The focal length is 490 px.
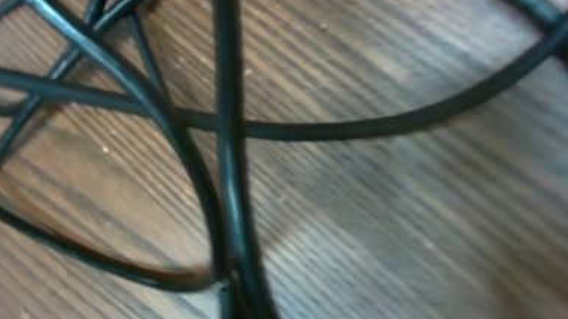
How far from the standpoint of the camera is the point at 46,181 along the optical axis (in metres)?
0.179

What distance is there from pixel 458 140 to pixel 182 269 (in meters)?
0.094

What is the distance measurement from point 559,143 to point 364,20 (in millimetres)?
57

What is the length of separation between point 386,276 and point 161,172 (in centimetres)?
7.9

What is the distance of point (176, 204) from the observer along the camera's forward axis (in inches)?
6.21

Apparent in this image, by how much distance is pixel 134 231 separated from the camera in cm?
16.5

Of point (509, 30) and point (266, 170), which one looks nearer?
point (509, 30)

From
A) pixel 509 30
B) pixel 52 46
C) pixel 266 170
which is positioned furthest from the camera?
pixel 52 46

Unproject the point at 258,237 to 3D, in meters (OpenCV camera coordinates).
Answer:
(-0.008, 0.024, 0.147)

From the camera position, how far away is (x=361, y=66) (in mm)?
133

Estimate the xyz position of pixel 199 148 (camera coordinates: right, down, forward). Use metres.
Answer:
(-0.027, -0.003, 0.151)

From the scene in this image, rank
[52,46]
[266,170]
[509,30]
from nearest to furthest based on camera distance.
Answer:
[509,30] < [266,170] < [52,46]

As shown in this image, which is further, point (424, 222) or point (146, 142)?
point (146, 142)

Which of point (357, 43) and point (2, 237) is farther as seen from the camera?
point (2, 237)

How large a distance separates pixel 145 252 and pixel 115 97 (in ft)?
0.176

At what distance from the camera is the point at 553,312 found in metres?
0.119

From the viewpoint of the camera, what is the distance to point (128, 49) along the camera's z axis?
16.1 centimetres

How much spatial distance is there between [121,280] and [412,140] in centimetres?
11.1

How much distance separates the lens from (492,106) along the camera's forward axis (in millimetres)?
122

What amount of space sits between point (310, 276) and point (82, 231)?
8.9 centimetres

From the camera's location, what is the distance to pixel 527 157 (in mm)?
120

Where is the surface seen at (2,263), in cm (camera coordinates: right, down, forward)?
(-11.7, 4.3, 19.1)

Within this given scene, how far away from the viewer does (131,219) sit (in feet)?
0.541
